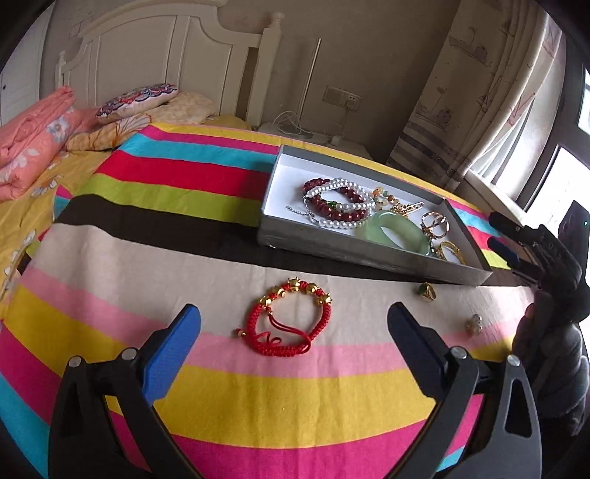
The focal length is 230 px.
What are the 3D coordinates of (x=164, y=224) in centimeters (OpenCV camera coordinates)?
(-11.7, -1.6, 18.3)

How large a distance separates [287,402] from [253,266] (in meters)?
0.10

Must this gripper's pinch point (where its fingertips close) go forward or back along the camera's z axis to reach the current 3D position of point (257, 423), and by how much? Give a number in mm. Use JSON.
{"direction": "back", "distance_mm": 35}

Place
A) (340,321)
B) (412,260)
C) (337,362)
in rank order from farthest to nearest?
(412,260), (340,321), (337,362)

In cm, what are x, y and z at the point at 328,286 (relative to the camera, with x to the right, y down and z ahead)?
(2.8, 3.6, 17.9)

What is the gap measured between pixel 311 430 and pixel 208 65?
1.19 meters

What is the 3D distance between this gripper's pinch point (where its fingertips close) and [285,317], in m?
0.03

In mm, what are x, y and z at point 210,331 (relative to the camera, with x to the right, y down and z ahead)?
(-53, 56, 129)

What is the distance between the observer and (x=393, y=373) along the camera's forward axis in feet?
0.43

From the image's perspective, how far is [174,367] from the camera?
77 mm

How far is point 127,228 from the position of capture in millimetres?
167

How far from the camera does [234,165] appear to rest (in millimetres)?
286

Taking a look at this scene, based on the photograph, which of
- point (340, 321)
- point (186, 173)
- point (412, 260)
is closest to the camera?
point (340, 321)

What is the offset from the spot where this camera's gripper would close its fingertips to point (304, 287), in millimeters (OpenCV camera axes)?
(8, 0, 39)

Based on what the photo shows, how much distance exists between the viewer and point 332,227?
0.754 feet

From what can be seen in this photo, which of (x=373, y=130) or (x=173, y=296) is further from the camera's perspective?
(x=373, y=130)

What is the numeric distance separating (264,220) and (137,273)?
0.11m

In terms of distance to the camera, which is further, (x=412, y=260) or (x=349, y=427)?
(x=412, y=260)

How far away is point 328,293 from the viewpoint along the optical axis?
170 mm

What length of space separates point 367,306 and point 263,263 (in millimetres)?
91

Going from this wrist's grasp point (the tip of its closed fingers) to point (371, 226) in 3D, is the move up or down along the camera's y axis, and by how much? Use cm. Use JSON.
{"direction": "up", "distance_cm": 5.1}

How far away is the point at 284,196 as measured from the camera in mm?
250

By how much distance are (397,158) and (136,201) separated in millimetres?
883

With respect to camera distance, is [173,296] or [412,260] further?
[412,260]

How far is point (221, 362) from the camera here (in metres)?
0.12

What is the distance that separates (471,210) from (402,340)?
0.55 m

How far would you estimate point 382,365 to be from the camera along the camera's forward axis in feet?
0.45
